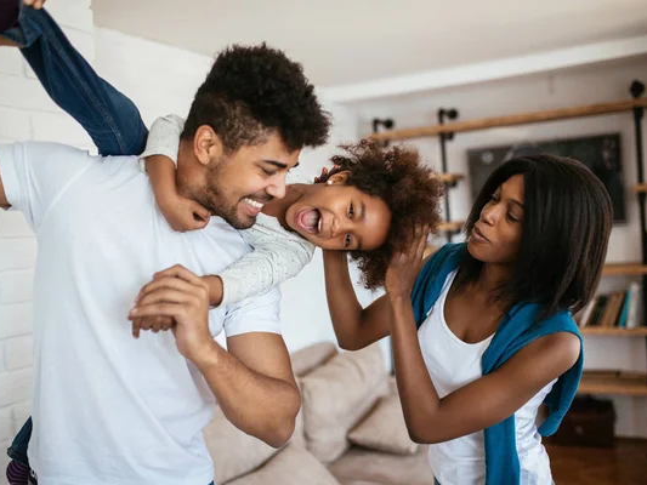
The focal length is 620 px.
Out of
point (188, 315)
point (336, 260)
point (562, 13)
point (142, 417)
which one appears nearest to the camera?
point (188, 315)

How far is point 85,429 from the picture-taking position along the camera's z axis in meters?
1.12

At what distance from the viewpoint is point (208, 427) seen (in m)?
2.74

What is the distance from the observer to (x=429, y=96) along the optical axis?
5346 mm

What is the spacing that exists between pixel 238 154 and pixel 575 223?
0.76 m

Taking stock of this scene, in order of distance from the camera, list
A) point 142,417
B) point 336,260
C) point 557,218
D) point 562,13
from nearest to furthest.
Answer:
point 142,417, point 557,218, point 336,260, point 562,13

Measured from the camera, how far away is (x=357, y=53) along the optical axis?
3812mm

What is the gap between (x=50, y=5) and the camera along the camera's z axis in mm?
2095

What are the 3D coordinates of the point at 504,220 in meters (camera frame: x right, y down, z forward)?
(0.43, -0.05, 1.48)

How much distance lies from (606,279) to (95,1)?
165 inches

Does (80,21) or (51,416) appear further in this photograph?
(80,21)

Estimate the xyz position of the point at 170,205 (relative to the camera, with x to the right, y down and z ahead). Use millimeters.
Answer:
(-284, -69, 1142)

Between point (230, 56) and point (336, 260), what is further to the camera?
point (336, 260)

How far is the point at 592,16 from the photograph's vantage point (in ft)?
11.0

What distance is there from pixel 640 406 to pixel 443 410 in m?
4.20

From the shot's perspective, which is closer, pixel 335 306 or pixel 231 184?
pixel 231 184

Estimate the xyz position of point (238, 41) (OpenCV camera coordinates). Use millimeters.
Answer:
(-453, -1069, 3282)

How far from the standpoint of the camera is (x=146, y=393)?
115cm

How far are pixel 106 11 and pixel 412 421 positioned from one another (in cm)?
216

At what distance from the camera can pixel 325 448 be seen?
11.7 feet

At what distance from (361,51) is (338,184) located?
95.6 inches

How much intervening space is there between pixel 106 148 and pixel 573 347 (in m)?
1.11

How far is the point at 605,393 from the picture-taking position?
4725 mm
